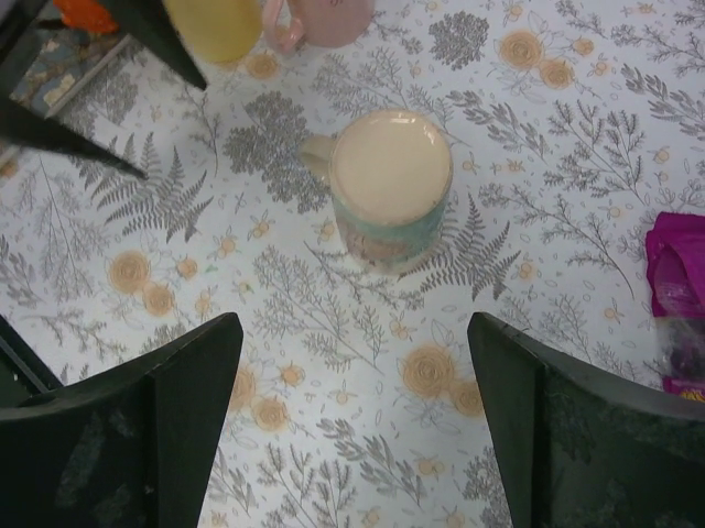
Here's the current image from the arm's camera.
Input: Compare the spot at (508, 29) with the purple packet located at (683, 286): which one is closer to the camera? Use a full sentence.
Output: Between the spot at (508, 29) and the purple packet located at (683, 286), the lens is nearest to the purple packet located at (683, 286).
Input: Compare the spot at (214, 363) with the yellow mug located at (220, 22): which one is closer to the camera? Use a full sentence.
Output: Between the spot at (214, 363) and the yellow mug located at (220, 22), the lens is nearest to the spot at (214, 363).
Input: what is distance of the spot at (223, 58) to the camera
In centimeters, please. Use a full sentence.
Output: Looking through the camera, the spot at (223, 58) is about 42.5 cm away.
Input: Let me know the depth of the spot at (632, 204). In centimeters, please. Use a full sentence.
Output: Relative to the camera, the spot at (632, 204) sits at a depth of 37.8 cm.
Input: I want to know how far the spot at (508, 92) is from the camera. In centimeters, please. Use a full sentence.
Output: The camera sees the spot at (508, 92) at a depth of 40.3 cm.
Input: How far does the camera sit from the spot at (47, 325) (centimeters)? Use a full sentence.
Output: The spot at (47, 325) has a depth from the camera of 40.2 cm.
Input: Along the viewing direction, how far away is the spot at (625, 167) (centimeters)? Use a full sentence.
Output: The depth of the spot at (625, 167) is 38.3 cm.
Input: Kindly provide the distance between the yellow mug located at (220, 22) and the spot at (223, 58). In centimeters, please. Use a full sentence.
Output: As the crow flies, the yellow mug located at (220, 22) to the spot at (223, 58) is 4.5 cm.
